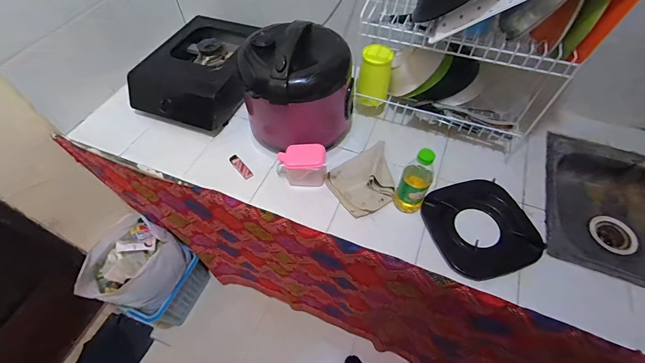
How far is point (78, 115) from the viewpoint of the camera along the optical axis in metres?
0.88

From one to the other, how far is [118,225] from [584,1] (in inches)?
52.65

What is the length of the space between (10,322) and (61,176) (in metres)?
0.62

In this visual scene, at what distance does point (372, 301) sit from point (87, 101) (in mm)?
988

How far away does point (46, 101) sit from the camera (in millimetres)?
816

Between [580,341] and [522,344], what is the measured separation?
0.473ft

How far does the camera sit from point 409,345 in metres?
1.04

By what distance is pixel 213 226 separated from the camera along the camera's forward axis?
928 millimetres

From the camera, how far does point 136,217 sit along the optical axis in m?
1.12

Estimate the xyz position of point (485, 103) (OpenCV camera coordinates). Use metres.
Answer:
(0.428, -0.205, 0.810)

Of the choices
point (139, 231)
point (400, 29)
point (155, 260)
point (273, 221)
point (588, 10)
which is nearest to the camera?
point (588, 10)

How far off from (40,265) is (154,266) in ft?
1.74

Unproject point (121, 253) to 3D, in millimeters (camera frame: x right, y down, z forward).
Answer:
(-707, 254, 1086)

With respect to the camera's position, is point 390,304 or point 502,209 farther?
point 390,304

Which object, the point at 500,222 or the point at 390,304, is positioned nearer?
the point at 500,222

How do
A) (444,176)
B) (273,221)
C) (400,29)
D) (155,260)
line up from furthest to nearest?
(155,260) > (444,176) > (273,221) > (400,29)

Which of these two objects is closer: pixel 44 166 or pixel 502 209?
pixel 502 209

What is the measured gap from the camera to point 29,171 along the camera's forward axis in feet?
2.71

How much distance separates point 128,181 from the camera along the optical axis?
0.89 metres

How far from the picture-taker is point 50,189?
2.891ft

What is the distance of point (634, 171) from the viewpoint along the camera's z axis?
0.77 m

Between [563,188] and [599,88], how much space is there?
0.917 ft

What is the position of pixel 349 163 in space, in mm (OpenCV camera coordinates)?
(67, -43, 750)
